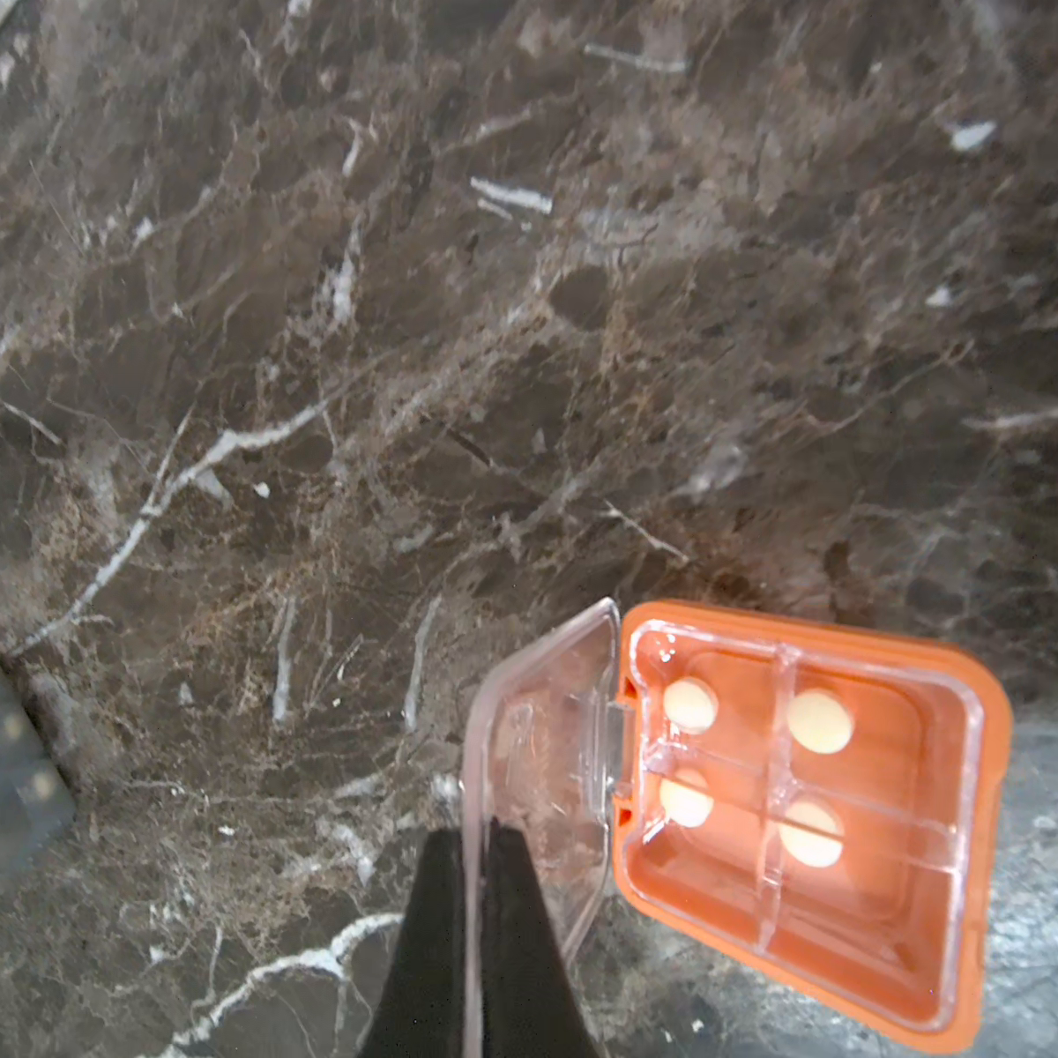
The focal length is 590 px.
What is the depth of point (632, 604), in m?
0.159
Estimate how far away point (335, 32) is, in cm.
18.6
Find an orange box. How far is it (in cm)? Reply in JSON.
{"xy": [806, 843], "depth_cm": 12.0}
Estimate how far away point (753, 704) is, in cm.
12.4
